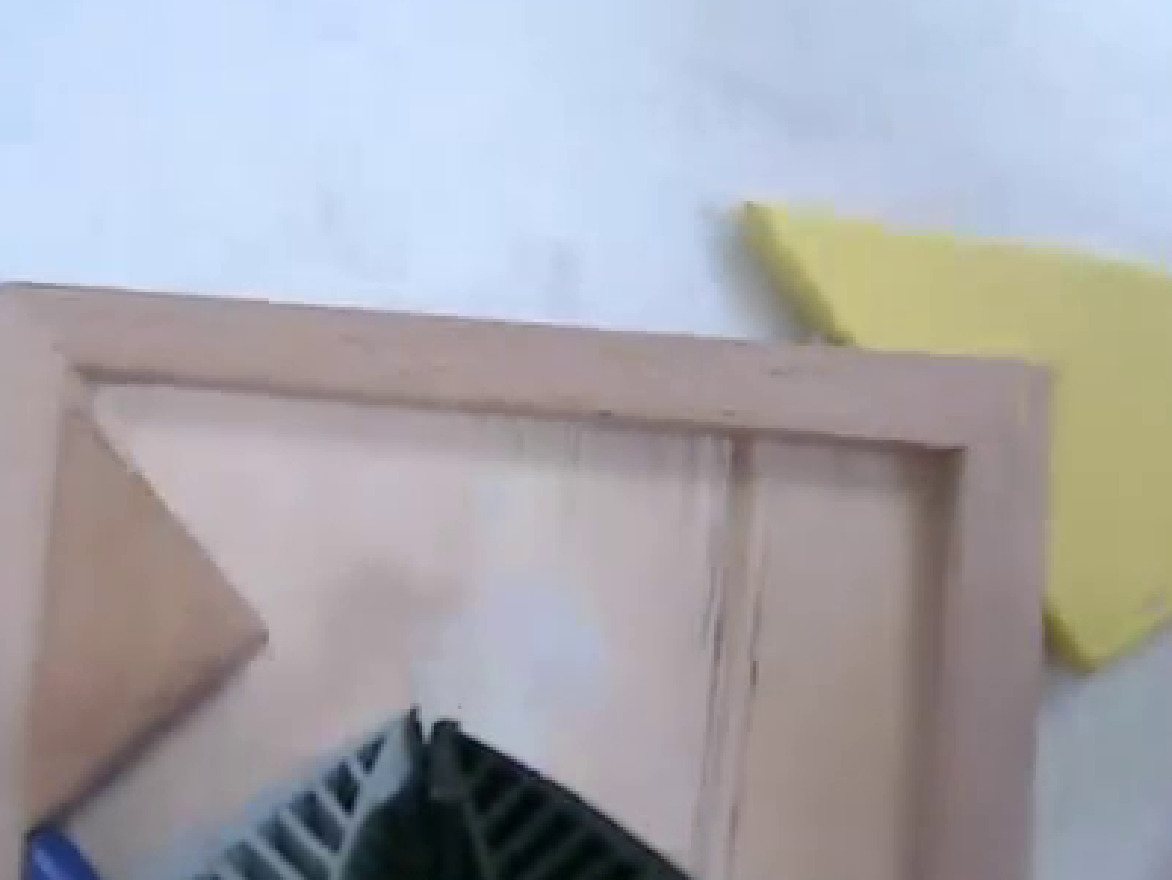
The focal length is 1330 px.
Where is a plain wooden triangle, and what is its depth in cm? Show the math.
Location: (146, 624)
Edge pixels: (45, 614), (263, 638)
Span in the image = sqrt((263 - 45)^2 + (638 - 614)^2) = 219 px
Real span ≈ 2.8 cm
Depth = focal length * real span / span in the image = 1330 * 2.8 / 219 = 17.0 cm
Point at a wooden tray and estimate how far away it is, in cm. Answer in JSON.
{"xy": [724, 580], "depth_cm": 16.4}
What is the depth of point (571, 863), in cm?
10.8
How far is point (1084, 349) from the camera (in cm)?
16.5
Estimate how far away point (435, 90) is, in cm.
17.5
